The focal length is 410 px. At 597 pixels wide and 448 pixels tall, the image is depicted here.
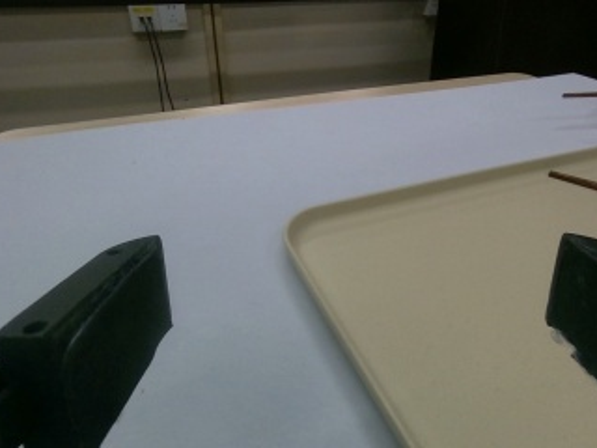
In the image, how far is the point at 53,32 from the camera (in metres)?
1.259

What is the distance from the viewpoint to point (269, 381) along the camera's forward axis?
183 mm

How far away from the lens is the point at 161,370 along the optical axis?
0.189m

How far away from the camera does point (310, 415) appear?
17.0cm

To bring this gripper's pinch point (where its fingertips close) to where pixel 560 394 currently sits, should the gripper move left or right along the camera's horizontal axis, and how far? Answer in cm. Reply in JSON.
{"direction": "right", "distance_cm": 10.1}

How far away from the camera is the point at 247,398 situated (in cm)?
17.6

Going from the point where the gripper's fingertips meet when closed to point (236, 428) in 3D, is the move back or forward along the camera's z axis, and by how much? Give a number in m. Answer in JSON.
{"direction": "forward", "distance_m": 0.053}

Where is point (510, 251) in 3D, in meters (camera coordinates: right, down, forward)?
(0.136, 0.017, 0.253)

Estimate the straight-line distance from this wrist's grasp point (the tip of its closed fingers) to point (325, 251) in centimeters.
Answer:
14.2

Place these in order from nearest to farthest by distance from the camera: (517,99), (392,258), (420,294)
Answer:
(420,294), (392,258), (517,99)

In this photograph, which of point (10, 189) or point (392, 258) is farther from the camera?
point (10, 189)

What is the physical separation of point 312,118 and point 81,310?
40.7cm

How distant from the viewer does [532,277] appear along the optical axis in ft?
0.764

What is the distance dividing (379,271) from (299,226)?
61 millimetres

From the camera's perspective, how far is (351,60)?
1.628 meters

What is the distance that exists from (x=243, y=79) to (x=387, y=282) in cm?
144.1

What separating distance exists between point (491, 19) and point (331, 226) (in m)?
1.387

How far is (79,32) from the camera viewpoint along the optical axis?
128.1cm

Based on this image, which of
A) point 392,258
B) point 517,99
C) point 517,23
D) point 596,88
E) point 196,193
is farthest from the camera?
point 517,23

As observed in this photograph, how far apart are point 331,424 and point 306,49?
157.1 cm

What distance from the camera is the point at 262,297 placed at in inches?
8.89

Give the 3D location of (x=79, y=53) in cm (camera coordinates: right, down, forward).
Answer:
(-69.4, -54.2, 130.8)

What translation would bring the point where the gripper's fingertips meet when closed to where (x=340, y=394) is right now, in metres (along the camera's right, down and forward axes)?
(0.004, 0.068, 0.064)

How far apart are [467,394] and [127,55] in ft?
4.858

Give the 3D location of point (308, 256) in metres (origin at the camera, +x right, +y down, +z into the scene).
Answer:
(0.007, 0.020, 0.250)

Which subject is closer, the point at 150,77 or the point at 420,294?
the point at 420,294

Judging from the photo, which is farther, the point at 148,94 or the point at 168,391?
the point at 148,94
